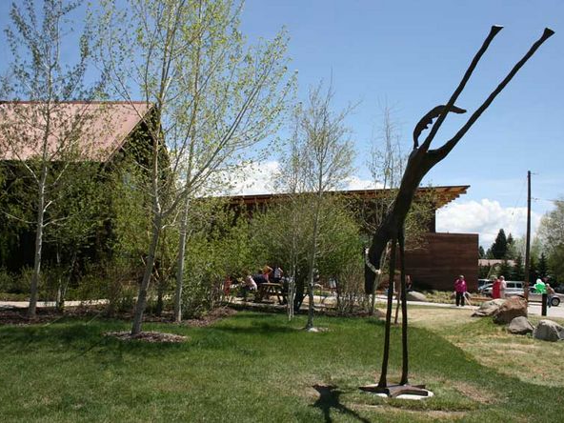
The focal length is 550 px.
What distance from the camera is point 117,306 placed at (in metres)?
12.8

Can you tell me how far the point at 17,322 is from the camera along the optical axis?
1063cm

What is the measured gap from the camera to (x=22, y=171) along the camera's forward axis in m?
13.2

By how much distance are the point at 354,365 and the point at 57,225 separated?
8132 mm

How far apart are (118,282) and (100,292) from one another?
3.00 feet

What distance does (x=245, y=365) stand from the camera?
821 cm

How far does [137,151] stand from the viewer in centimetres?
1083

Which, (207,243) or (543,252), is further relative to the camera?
(543,252)

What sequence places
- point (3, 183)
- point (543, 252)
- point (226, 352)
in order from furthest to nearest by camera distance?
point (543, 252) → point (3, 183) → point (226, 352)

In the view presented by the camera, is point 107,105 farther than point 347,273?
No

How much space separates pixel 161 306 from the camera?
13.4 m

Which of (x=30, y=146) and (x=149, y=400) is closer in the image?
(x=149, y=400)

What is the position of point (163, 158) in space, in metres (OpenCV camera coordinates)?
(-2.35, -1.05, 10.77)

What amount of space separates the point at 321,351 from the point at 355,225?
8.97 meters

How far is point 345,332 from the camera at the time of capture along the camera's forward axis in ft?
41.3

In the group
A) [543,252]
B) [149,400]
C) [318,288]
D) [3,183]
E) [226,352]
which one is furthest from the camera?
[543,252]

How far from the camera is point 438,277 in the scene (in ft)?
119

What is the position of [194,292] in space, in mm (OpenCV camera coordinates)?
(-2138, 1998, 13359)

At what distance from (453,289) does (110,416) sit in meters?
33.4

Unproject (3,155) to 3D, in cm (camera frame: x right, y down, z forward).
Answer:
(-703, -140, 1369)

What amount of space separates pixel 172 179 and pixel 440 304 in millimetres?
19394

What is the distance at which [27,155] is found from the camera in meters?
14.5

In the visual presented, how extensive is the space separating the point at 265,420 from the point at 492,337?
9797mm
